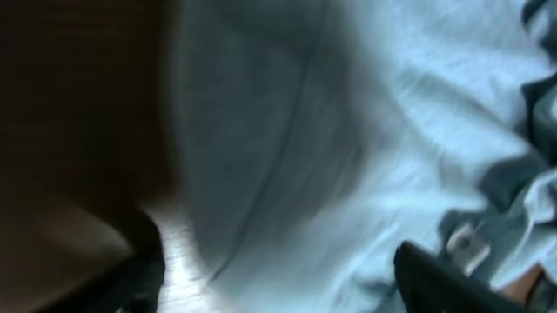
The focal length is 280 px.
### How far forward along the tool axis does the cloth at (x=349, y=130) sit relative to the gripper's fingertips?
4.0 cm.

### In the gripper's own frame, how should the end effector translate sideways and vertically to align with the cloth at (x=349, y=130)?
Right by 2.9 cm / up by 3.0 cm.

